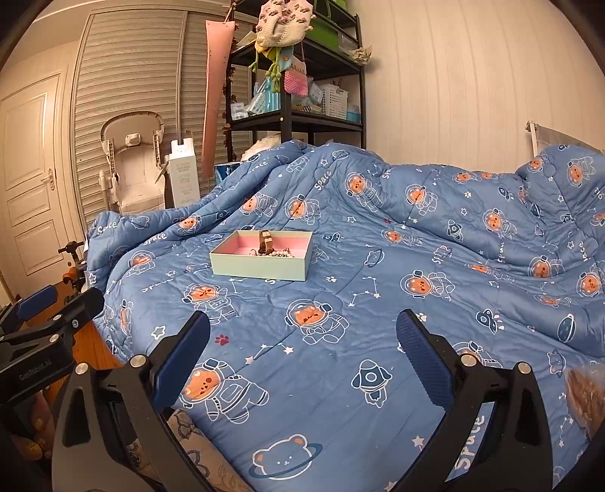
Prompt: Give the depth of pixel (179, 62) relative to the camera. Roughly is fine.
Response: 124 centimeters or so.

Prompt: How do pixel (375, 60) and pixel (291, 304) compare, which is closer to the camera?
Response: Pixel (291, 304) is closest.

Prompt: Depth to pixel (179, 372), please. Roughly is fine.
Response: 7 centimeters, roughly.

Prompt: Which is nearest the camera out of pixel (367, 304) and pixel (340, 427)?
Response: Pixel (340, 427) is in front.

Prompt: What's the depth to pixel (223, 339)? Roughly is fine.
Response: Roughly 29 centimeters from the viewpoint.

